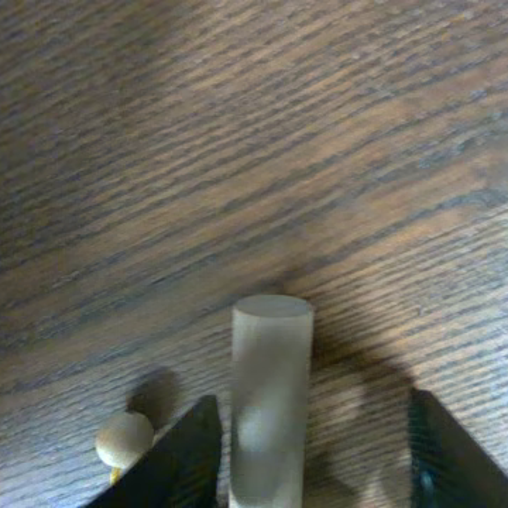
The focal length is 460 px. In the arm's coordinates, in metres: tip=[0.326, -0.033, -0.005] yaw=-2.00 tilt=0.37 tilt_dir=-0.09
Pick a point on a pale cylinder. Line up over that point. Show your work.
Pale cylinder: pixel (271, 395)
Going straight down, the gripper lands at: (301, 420)
Offset right in the picture ~ -0.004 m
Offset up in the picture ~ 0.009 m
Picture right, in the arm's axes = (cos(yaw), sin(yaw)) = (cos(-2.00), sin(-2.00)) = (-0.416, -0.909)
Picture up, in the arm's axes = (-sin(yaw), cos(yaw)) = (0.909, -0.416)
Move = offset right * picture right + offset up * picture up = -0.004 * (-0.416, -0.909) + 0.009 * (0.909, -0.416) = (0.010, 0.000) m
New position = tip + move = (0.326, -0.033) + (0.010, 0.000) = (0.336, -0.033) m
Distance to move = sqrt(0.010**2 + 0.000**2) = 0.010 m
Lined up before moving (within 0.02 m)? 0.010 < 0.02, so yes
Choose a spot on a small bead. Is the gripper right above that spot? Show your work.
Small bead: pixel (123, 438)
Going straight down, the gripper lands at: (301, 420)
Offset right in the picture ~ -0.038 m
Offset up in the picture ~ -0.005 m
Picture right, in the arm's axes = (cos(yaw), sin(yaw)) = (cos(-2.00), sin(-2.00)) = (-0.416, -0.909)
Picture up, in the arm's axes = (-sin(yaw), cos(yaw)) = (0.909, -0.416)
Move = offset right * picture right + offset up * picture up = -0.038 * (-0.416, -0.909) + (-0.005) * (0.909, -0.416) = (0.011, 0.037) m
New position = tip + move = (0.326, -0.033) + (0.011, 0.037) = (0.337, 0.004) m
Distance to move = sqrt(0.011**2 + 0.037**2) = 0.039 m
Lined up (within 0.02 m)? 0.039 >= 0.02, so no
